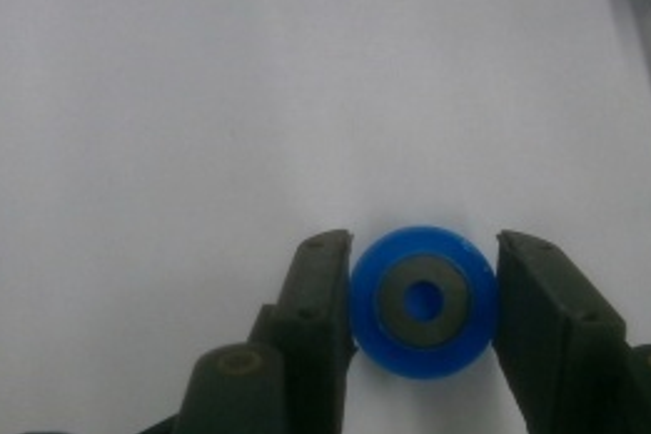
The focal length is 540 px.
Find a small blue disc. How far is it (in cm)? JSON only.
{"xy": [422, 303], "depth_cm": 8.8}
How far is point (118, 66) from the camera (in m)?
0.13
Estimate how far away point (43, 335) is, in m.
0.12
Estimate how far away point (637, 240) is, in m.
0.12
